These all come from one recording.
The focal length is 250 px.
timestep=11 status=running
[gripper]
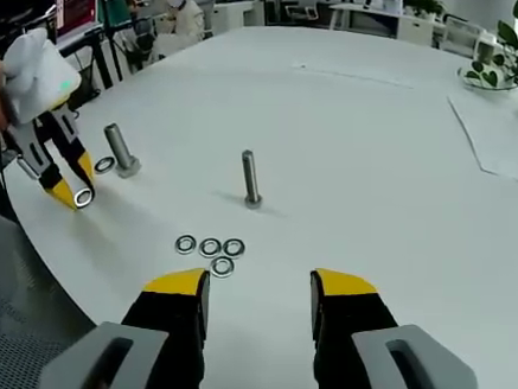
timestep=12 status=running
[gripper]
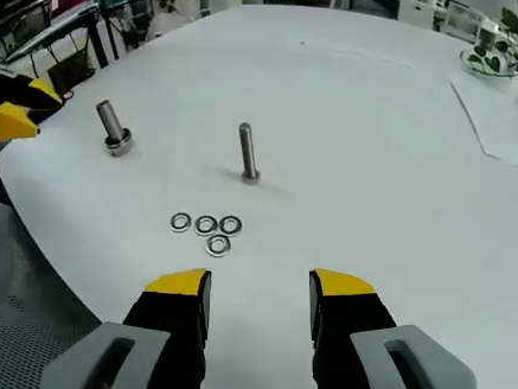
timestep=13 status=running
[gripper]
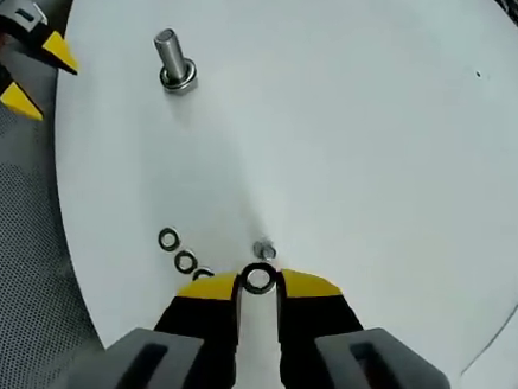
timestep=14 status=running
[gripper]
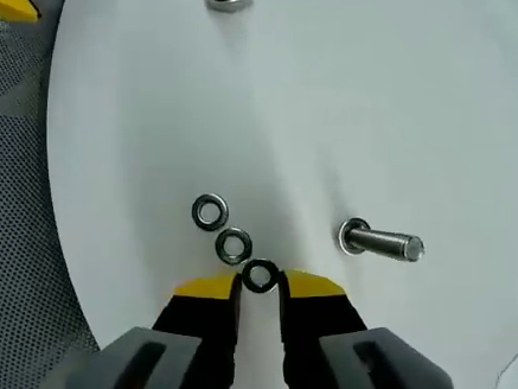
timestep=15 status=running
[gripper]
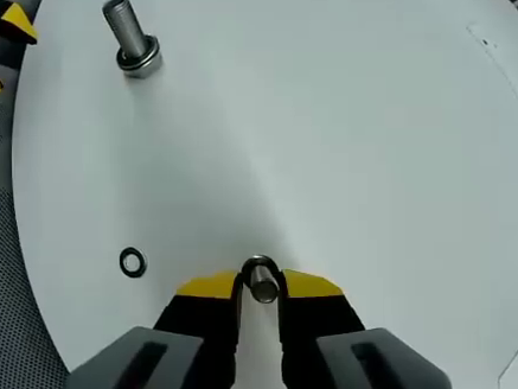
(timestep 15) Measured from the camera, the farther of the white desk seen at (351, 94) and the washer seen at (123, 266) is the white desk.
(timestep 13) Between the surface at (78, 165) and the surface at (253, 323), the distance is 22.3 centimetres.
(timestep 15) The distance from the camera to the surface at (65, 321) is 12.6 centimetres.
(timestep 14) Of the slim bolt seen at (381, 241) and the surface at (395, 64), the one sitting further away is the surface at (395, 64).
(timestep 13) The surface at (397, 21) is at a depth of 26.0 centimetres.
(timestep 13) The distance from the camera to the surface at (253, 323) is 18.7 centimetres.
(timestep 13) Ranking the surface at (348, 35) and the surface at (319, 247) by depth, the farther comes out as the surface at (348, 35).
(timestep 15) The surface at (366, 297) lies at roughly 13.7 centimetres from the camera.
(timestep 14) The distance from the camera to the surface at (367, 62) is 14.0 centimetres.
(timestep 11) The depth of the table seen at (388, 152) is 28.3 centimetres.
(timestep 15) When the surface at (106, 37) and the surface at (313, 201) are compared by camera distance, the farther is the surface at (106, 37).
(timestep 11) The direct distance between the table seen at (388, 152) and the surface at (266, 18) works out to 411.9 centimetres.
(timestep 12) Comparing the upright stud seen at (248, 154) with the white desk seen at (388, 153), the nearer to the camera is the upright stud.
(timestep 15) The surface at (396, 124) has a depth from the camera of 16.1 centimetres.
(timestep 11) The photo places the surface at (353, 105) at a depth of 37.2 centimetres.
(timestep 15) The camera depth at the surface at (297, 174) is 15.2 centimetres.
